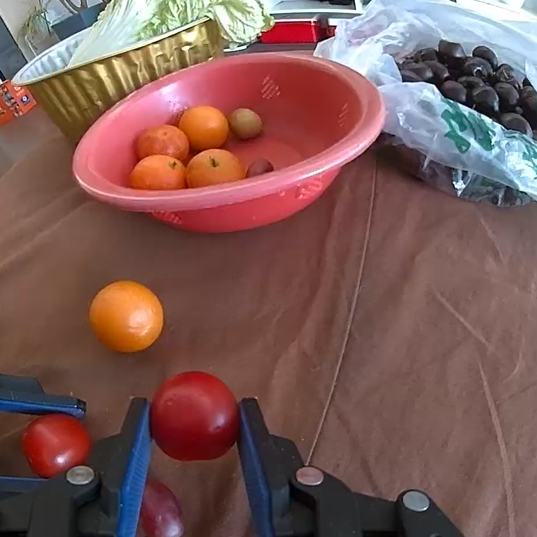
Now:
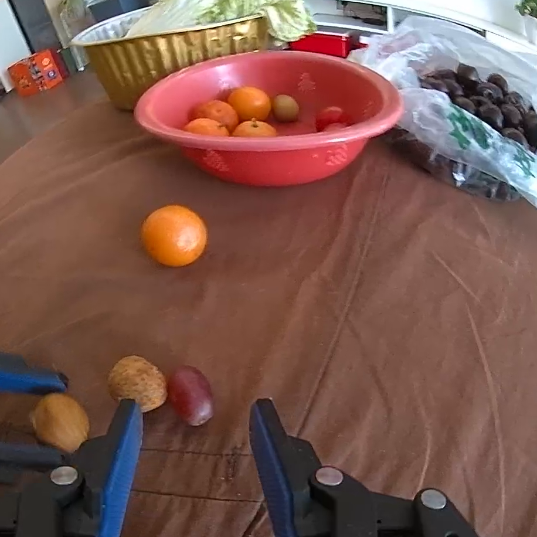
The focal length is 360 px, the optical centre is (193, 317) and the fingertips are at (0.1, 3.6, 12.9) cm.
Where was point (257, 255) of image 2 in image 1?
[225, 327]
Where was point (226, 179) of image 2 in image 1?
[184, 229]
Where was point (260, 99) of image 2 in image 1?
[215, 120]
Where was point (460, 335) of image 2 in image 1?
[471, 402]
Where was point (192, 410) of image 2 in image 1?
[160, 533]
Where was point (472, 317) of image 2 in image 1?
[484, 373]
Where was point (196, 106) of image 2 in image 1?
[145, 137]
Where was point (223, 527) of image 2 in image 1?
out of view
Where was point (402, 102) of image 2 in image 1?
[383, 103]
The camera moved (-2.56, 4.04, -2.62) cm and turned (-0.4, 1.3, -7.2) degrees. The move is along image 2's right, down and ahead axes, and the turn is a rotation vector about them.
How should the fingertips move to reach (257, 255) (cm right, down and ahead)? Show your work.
Match in image 1: (225, 327)
Lens distortion: small
Corrected for the turn = (225, 327) rotated by (0.4, -1.3, 7.2) degrees = (215, 328)
Parallax in y = 328 - 255 = 73 px
Pixels from centre = 328 - 317 = 11 px
Depth = (focal length * move down - pixels from centre * move ahead) / parallax = (360 * 4.04 - 11 * (-2.62)) / 73 = (1454.4 - (-28.82)) / 73 = 1483.22 / 73 = 20.3 cm
Right of the camera = (x - centre x) * depth / focal length = (257 - 193) * 20.3 / 360 = 3.6 cm
Down from the camera = (y - centre y) * depth / focal length = (255 - 317) * 20.3 / 360 = -3.5 cm
From the fingertips = (right, down, depth) - fingertips = (3.6, -3.5, 20.3) - (0.1, 3.6, 12.9) = (3.5, -7.1, 7.4) cm
Between the fingers? no
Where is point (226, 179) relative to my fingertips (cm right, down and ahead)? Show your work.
Match in image 1: (184, 229)
Lens distortion: too large to triangulate
Estimated depth ~ 23.2 cm
Right of the camera ~ 2.3 cm
Down from the camera ~ -9.5 cm
From the fingertips = (right, down, depth) - fingertips = (2.3, -9.5, 23.2) - (0.1, 3.6, 12.9) = (2.2, -13.1, 10.3) cm
Between the fingers? no
